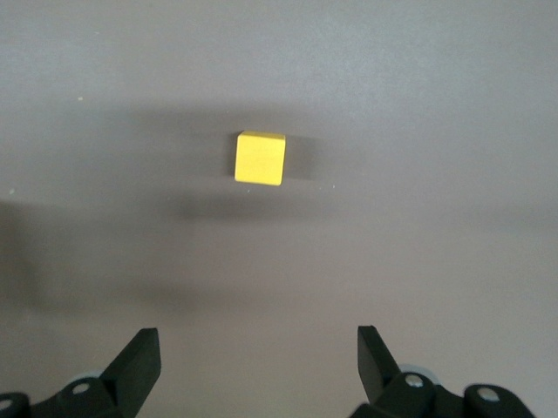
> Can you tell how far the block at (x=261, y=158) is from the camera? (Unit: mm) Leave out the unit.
365
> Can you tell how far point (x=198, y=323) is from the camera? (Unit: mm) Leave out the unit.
486
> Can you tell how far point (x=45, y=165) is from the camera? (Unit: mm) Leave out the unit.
415
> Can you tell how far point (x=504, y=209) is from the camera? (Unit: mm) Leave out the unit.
423
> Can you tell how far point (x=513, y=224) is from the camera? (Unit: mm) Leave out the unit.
429
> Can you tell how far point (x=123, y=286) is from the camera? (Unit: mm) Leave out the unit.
468
